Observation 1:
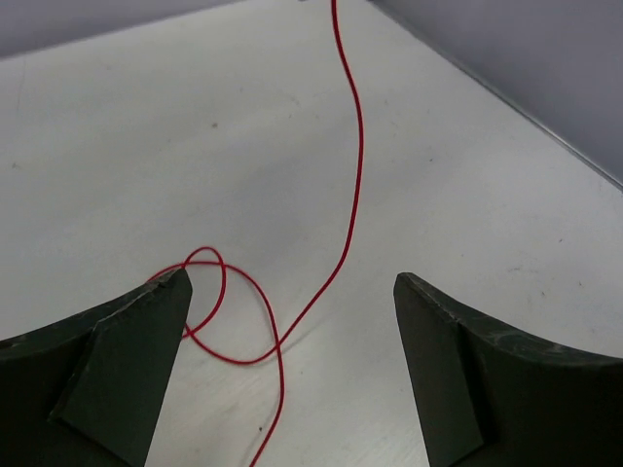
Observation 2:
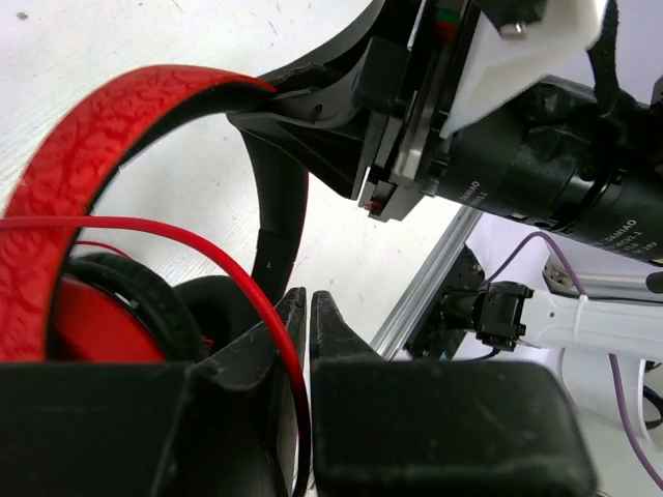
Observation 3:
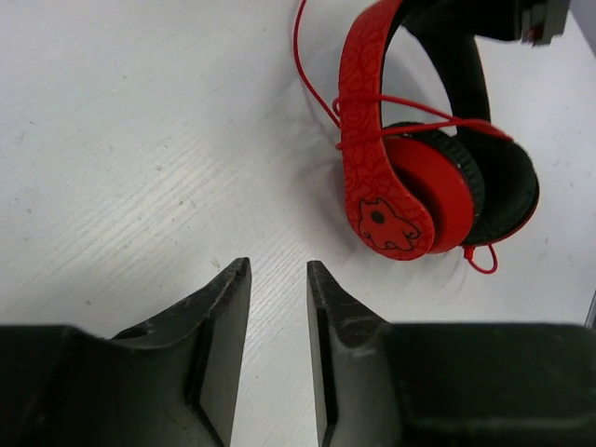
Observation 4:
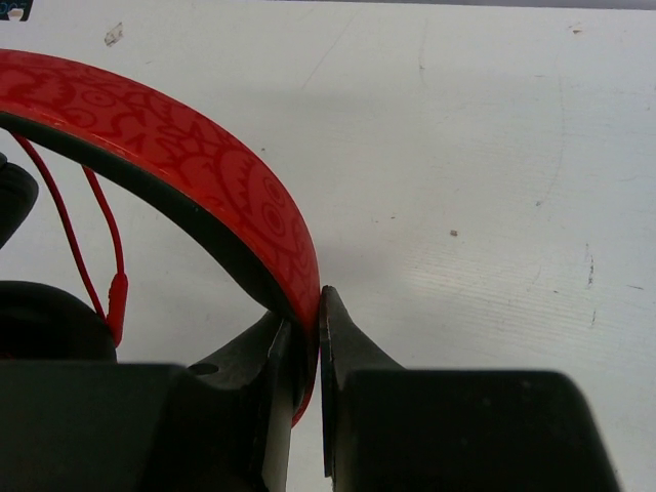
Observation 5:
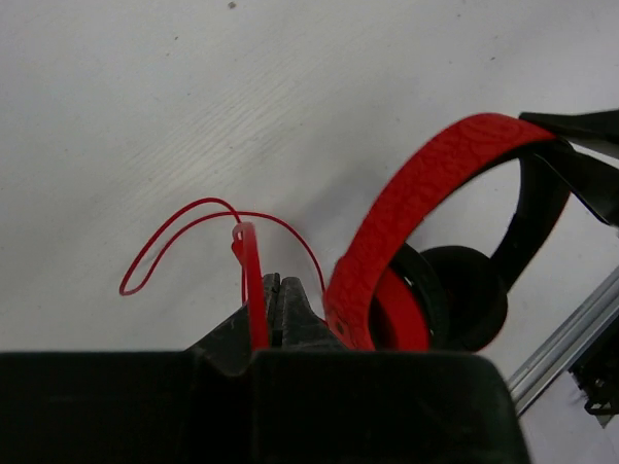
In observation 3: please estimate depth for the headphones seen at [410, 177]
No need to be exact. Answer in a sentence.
Seen from the camera, the headphones seen at [410, 177] lie at a depth of 21 centimetres.
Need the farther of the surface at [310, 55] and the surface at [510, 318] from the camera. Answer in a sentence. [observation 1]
Given the surface at [310, 55] and the surface at [510, 318], the farther one from the lens is the surface at [310, 55].
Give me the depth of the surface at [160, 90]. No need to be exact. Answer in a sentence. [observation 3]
The surface at [160, 90] has a depth from the camera of 22 centimetres.
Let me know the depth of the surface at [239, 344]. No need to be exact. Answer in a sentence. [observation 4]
The surface at [239, 344] sits 9 centimetres from the camera.
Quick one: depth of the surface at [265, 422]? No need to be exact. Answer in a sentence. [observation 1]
As far as I can tell, the surface at [265, 422] is 30 centimetres from the camera.
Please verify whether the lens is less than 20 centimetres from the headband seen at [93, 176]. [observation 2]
Yes.
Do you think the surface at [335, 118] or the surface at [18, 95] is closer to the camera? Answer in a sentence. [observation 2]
Of the surface at [335, 118] and the surface at [18, 95], nearest the camera position is the surface at [335, 118].
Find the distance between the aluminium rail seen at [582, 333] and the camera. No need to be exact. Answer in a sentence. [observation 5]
The aluminium rail seen at [582, 333] lies at roughly 49 centimetres from the camera.
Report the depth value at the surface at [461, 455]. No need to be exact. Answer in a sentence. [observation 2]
Seen from the camera, the surface at [461, 455] lies at a depth of 3 centimetres.
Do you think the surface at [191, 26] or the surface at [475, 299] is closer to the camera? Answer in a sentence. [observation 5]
Between the surface at [191, 26] and the surface at [475, 299], the one that comes first in depth is the surface at [475, 299].
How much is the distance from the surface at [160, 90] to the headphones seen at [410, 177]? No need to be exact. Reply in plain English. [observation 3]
Straight-line distance, the surface at [160, 90] to the headphones seen at [410, 177]: 16 centimetres.
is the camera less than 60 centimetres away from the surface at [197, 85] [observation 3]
Yes.
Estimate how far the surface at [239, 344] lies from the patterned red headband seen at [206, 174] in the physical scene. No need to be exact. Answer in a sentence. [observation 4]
The straight-line distance between the patterned red headband seen at [206, 174] and the surface at [239, 344] is 4 centimetres.
